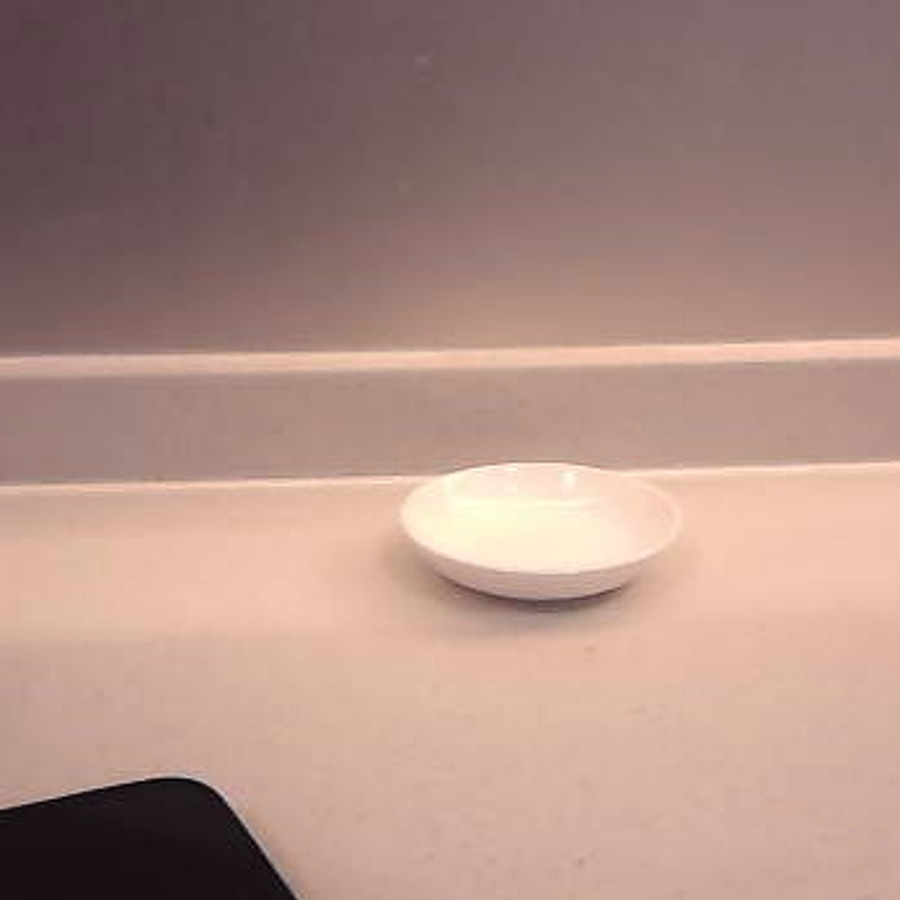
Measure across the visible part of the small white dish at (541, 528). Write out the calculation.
Physical span ≈ 9.9 cm
Edge pixels: (404, 534), (681, 534)
Apparent span = 681 − 404 = 277 px
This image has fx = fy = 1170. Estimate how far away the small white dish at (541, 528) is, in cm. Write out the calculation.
Distance from the camera = focal length × physical span / apparent span = 1170 × 9.9 / 277 = 41.8 cm
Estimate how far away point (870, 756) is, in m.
0.329
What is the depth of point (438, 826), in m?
0.300
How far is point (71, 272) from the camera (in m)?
0.487
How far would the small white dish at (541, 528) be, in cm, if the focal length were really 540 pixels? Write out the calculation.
Distance from the camera = focal length × physical span / apparent span = 540 × 9.9 / 277 = 19.3 cm
